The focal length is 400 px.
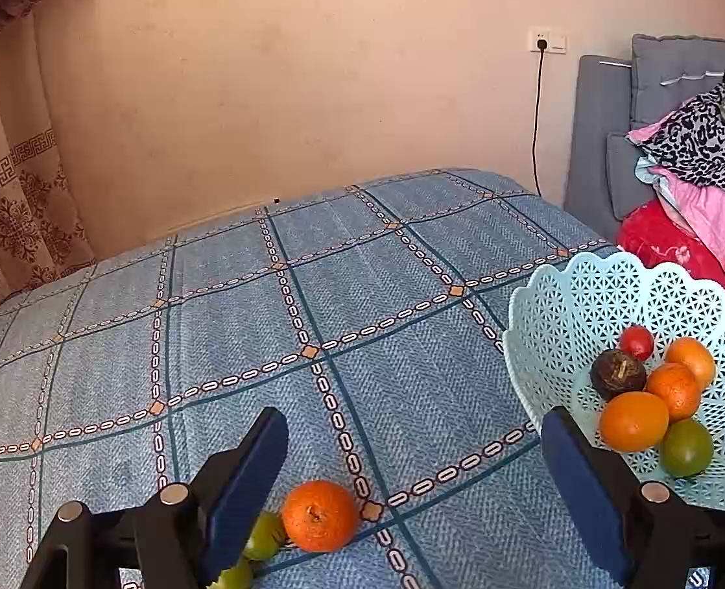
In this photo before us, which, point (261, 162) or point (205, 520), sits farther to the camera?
point (261, 162)

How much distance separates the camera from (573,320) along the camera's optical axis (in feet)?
0.846

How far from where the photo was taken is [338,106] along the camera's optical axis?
1.055 meters

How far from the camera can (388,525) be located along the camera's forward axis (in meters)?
0.189

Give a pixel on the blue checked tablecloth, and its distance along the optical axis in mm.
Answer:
[351, 300], 336 mm

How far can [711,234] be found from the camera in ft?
2.927

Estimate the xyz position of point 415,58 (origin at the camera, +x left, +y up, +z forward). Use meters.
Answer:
(-0.137, 0.701, 1.031)

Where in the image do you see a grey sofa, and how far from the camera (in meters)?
[604, 170], 1.245 meters

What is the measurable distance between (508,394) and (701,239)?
1.238m

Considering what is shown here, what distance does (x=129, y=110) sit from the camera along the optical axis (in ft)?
2.806

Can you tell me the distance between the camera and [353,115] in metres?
1.082

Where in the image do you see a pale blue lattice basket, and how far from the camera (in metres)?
(572, 306), 0.260 metres

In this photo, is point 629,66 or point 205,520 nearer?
point 205,520

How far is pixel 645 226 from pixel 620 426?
1316mm

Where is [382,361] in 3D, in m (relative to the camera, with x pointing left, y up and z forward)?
(-0.014, -0.048, 0.282)

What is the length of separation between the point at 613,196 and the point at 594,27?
2.251 ft

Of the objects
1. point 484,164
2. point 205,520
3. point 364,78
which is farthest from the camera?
point 484,164

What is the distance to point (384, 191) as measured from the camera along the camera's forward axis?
499 millimetres

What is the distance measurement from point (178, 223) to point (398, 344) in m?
1.009

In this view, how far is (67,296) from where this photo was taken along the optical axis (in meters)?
0.395
